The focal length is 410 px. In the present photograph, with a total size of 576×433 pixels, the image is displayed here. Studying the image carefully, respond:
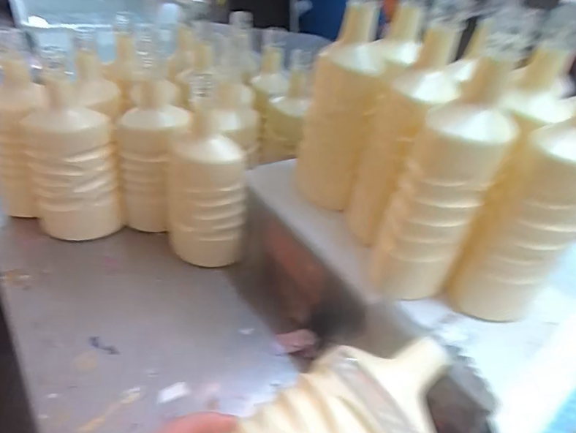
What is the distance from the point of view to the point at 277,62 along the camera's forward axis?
2.259ft

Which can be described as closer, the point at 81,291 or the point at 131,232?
the point at 81,291

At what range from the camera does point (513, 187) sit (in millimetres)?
327

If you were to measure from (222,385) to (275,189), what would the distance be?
0.848 feet

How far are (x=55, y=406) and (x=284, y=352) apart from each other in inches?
9.49

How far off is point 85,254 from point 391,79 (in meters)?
0.465

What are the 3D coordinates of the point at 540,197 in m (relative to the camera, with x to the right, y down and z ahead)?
(0.199, -0.015, 0.323)

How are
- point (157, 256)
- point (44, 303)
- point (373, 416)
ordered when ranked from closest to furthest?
1. point (373, 416)
2. point (44, 303)
3. point (157, 256)

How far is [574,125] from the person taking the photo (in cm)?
31.6

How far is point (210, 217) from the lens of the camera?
1.742ft

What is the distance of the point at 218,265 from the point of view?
0.581m

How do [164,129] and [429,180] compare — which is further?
[164,129]

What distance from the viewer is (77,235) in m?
0.584

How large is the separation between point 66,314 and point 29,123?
24.3 cm

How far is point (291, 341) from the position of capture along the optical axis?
49.6 centimetres

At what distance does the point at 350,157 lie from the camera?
491mm

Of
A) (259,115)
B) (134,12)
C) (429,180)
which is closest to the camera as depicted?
(429,180)

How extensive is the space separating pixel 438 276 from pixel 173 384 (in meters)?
0.296

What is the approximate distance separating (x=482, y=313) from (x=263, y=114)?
44.9cm

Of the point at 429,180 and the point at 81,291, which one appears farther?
the point at 81,291

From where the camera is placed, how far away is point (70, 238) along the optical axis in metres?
0.585

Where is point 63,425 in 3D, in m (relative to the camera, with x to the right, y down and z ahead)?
(-0.214, 0.199, 0.392)

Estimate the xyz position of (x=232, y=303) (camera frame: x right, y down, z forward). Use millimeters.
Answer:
(-74, 115, 545)
